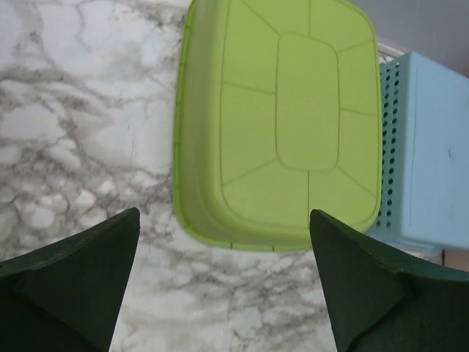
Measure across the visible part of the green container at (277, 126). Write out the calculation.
True size ≈ 26.4 cm
Edges: (175, 125), (381, 125)
Size in the image = 381 − 175 = 206 px
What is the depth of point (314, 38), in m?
0.347
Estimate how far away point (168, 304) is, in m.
0.330
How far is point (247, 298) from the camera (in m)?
0.366
